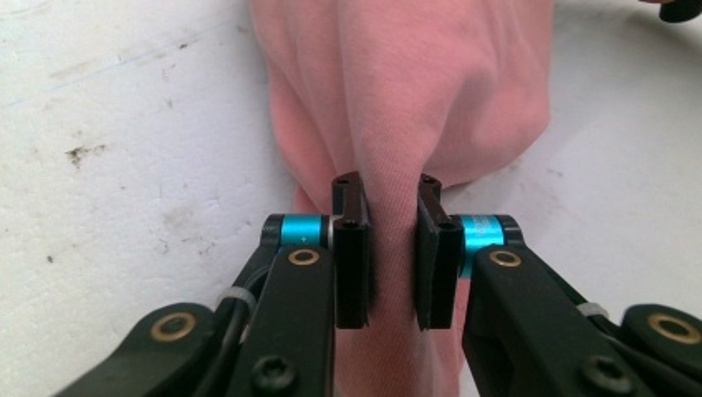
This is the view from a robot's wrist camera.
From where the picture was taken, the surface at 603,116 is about 20.1 centimetres away.
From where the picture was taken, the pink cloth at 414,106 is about 9.7 centimetres away.
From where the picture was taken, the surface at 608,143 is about 18.9 centimetres away.
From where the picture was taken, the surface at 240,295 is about 6.7 centimetres away.
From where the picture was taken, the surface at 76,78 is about 15.9 centimetres away.
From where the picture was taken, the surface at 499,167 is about 15.5 centimetres away.
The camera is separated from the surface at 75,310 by 10.9 centimetres.
